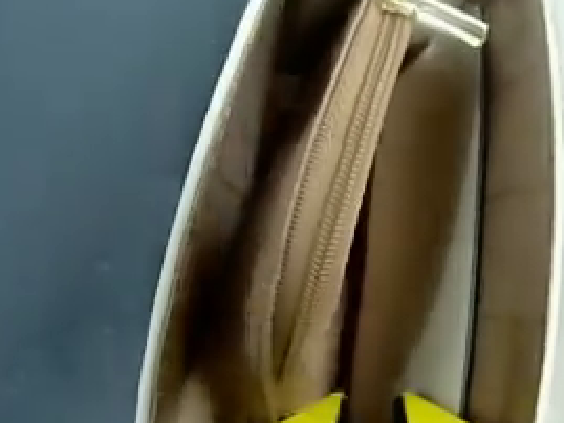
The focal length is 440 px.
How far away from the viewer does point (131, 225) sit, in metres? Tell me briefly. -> The estimated depth of point (131, 225) from the camera is 0.176 m.
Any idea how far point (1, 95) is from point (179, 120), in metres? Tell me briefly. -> The segment joining point (1, 95) and point (179, 120) has a length of 0.084 m.
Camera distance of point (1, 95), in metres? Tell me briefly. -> Looking through the camera, point (1, 95) is about 0.161 m away.
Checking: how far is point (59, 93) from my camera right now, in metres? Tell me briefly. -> Point (59, 93) has a depth from the camera of 0.170 m.
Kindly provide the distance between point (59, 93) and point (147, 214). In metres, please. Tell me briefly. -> Going straight from point (59, 93) to point (147, 214) covers 0.066 m.
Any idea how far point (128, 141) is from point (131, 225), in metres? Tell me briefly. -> Straight-line distance, point (128, 141) to point (131, 225): 0.034 m.
